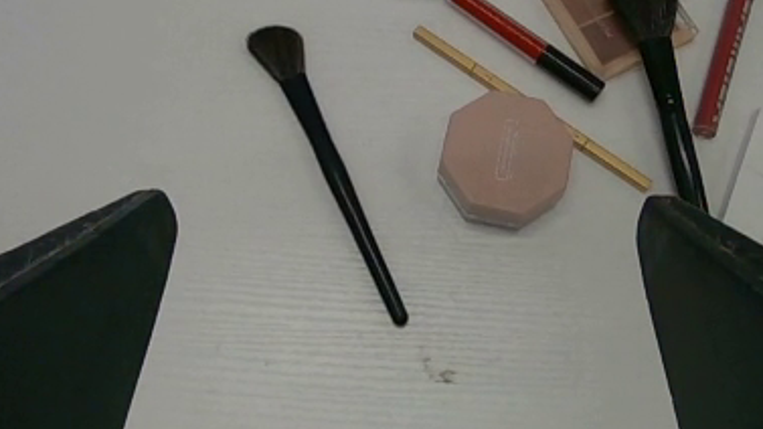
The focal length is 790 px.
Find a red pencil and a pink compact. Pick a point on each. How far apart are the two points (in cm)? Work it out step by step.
Red pencil: pixel (521, 37), depth ~ 43.3 cm
Pink compact: pixel (506, 162), depth ~ 38.4 cm
Gap in the image plane ~ 6.7 cm
Depth gap = 43.3 - 38.4 = 4.9 cm
Distance = sqrt(gap in the image plane**2 + depth gap**2) = sqrt(6.7**2 + 4.9**2) = 8.3 cm
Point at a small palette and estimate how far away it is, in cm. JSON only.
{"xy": [591, 1], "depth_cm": 44.8}
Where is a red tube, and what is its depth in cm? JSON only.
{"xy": [729, 29], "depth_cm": 44.1}
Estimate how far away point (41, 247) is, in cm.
11.1
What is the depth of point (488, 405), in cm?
36.8
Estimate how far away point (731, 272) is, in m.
0.105
